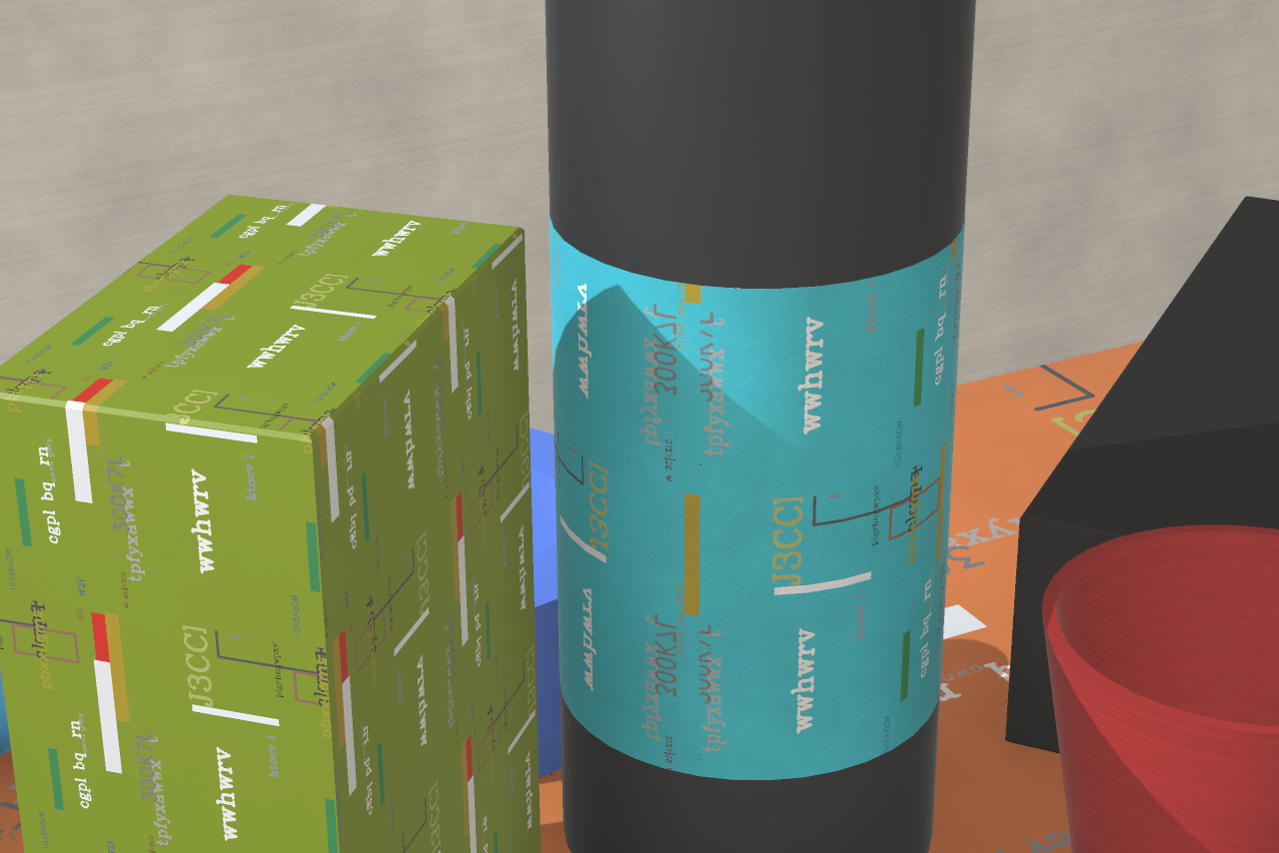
How far does the spot at pixel <637, 809> lie from the point of view of this shot? A rough figure will do. -> about 22 in
How long would a straight line from the spot at pixel <61, 756> to the spot at pixel <168, 530> be? A rough figure will do. -> about 2 in
What is the distance between the spot at pixel <104, 558> and the spot at pixel <293, 216>, measured point to point? A rough figure will do. -> about 4 in
Along the viewing direction, how far away is the spot at pixel <168, 530>? A rough figure will do. -> about 17 in
